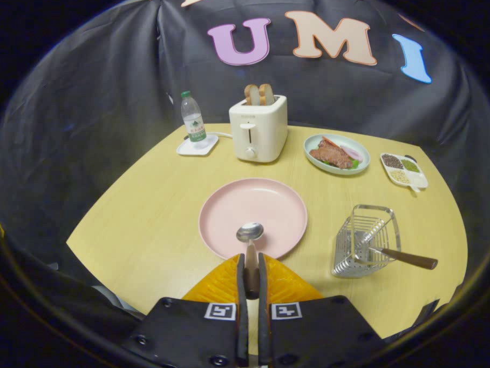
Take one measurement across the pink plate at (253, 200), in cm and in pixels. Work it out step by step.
Real span: about 20.9 cm
Opposite edges: (199, 218), (306, 217)
Apparent span = sqrt((306 - 199)^2 + (218 - 217)^2) = 107 px
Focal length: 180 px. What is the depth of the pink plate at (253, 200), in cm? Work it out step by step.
Depth = focal length * real span / apparent span = 180 * 20.9 / 107 = 35.2 cm
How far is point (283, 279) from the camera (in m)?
0.099
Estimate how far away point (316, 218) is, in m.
0.337
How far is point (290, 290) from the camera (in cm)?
8.5
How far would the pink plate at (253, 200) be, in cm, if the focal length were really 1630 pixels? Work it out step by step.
Depth = focal length * real span / apparent span = 1630 * 20.9 / 107 = 318.4 cm
